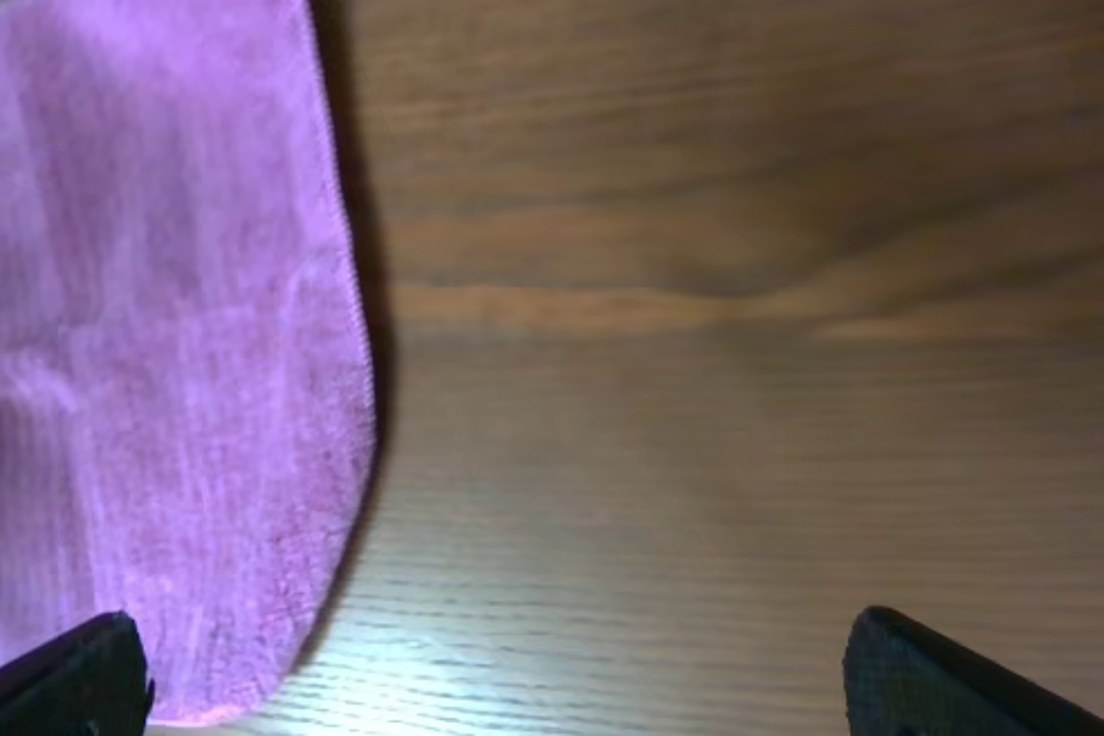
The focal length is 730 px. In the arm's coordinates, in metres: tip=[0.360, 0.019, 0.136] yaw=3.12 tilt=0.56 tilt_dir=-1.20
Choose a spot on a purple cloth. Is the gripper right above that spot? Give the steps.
Purple cloth: pixel (72, 405)
Going straight down, the gripper lands at: (589, 547)
Gap right in the image ≈ -0.199 m
Gap up in the image ≈ 0.049 m
Image right, in the arm's axes = (cos(yaw), sin(yaw)) = (cos(3.12), sin(3.12)) = (-1.000, 0.022)
Image up, in the arm's axes = (-sin(yaw), cos(yaw)) = (-0.022, -1.000)
Move = gap right × image right + gap up × image up = -0.199 × (-1.000, 0.022) + 0.049 × (-0.022, -1.000) = (0.198, -0.053) m
New position = tip + move = (0.360, 0.019) + (0.198, -0.053) = (0.558, -0.034) m
Length of the move = √(0.198² + (-0.053)²) = 0.205 m
Lined up (within 0.02 m)? 0.205 ≥ 0.02, so no
